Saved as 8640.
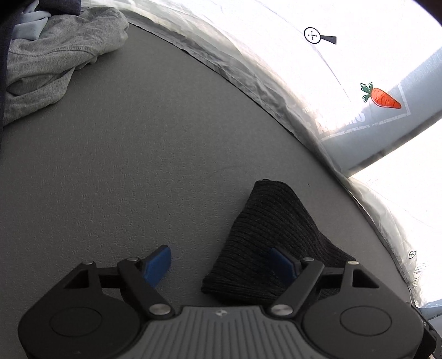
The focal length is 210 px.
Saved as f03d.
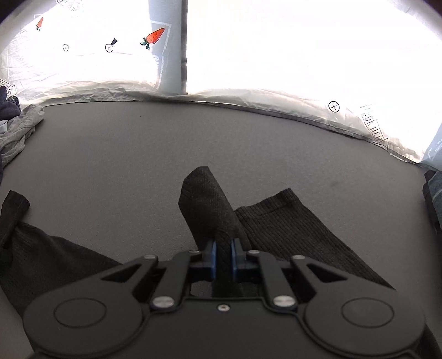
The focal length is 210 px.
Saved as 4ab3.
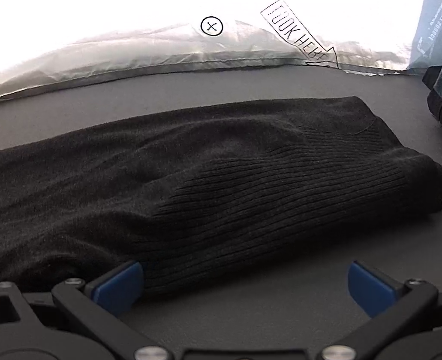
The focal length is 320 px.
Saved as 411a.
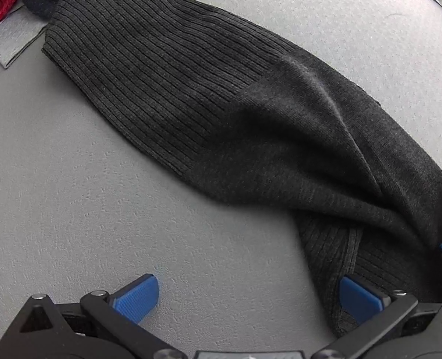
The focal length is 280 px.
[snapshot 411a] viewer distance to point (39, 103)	17.1cm
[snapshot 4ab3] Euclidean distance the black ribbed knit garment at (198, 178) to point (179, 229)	3.8cm
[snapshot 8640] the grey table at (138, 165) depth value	17.6cm
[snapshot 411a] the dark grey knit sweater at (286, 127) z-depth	14.5cm
